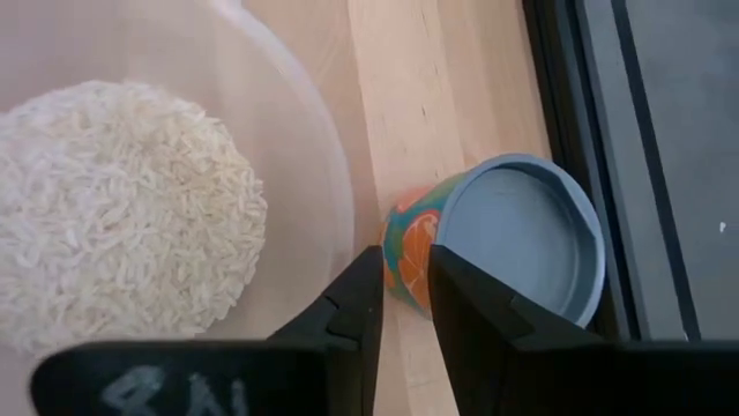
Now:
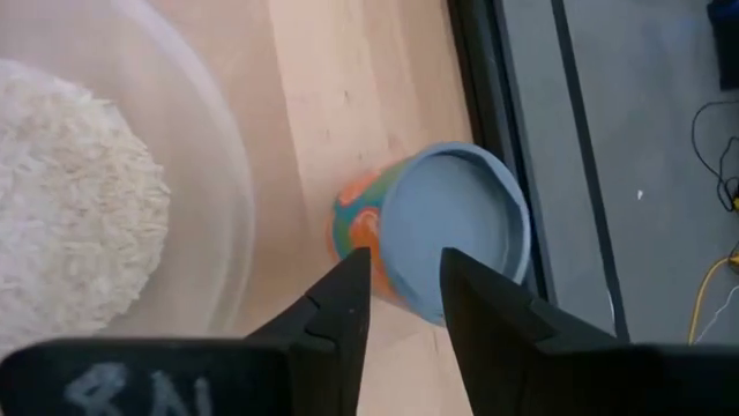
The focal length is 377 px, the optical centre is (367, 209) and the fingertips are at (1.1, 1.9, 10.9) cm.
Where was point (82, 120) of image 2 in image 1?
[196, 137]
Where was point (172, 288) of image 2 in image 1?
[264, 298]
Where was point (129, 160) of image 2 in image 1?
[234, 174]
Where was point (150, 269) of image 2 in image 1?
[246, 279]
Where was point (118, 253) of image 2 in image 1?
[219, 262]
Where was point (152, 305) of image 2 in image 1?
[246, 313]
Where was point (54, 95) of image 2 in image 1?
[174, 113]
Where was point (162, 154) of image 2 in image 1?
[262, 169]
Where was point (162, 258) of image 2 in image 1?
[256, 269]
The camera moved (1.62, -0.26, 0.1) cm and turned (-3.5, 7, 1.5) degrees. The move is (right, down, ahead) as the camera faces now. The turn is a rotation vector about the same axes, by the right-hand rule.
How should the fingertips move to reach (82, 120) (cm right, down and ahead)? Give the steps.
Same point in image 1: (196, 137)
Lens distortion: small
With the camera's turn undone = (196, 137) rotated by (3.5, -7, -1.5) degrees = (132, 113)
Disparity in x = 132 - 82 = 50 px
Pixels from centre = 132 - 367 = -235 px
Depth = (focal length * move right - pixels from centre * move ahead) / disparity = (377 * 1.62 - (-235) * 0.1) / 50 = (610.74 - (-23.5)) / 50 = 634.24 / 50 = 12.7 cm
Right of the camera = (x - centre x) * depth / focal length = (82 - 367) * 12.7 / 377 = -9.6 cm
Down from the camera = (y - centre y) * depth / focal length = (120 - 209) * 12.7 / 377 = -3.0 cm
Offset = (right, down, depth) - fingertips = (-9.6, -3.0, 12.7) - (1.1, 1.9, 10.9) = (-10.7, -4.9, 1.8) cm
Is that point where the fingertips would close? no
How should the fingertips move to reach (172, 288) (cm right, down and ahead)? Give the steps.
Same point in image 1: (264, 298)
Lens distortion: small
With the camera's turn undone = (264, 298) rotated by (3.5, -7, -1.5) degrees = (216, 280)
Disparity in x = 216 - 172 = 44 px
Pixels from centre = 216 - 367 = -151 px
Depth = (focal length * move right - pixels from centre * move ahead) / disparity = (377 * 1.62 - (-151) * 0.1) / 44 = (610.74 - (-15.1)) / 44 = 625.84 / 44 = 14.2 cm
Right of the camera = (x - centre x) * depth / focal length = (172 - 367) * 14.2 / 377 = -7.3 cm
Down from the camera = (y - centre y) * depth / focal length = (288 - 209) * 14.2 / 377 = 3.0 cm
Offset = (right, down, depth) - fingertips = (-7.3, 3.0, 14.2) - (1.1, 1.9, 10.9) = (-8.4, 1.1, 3.3) cm
Is that point where the fingertips would close? no
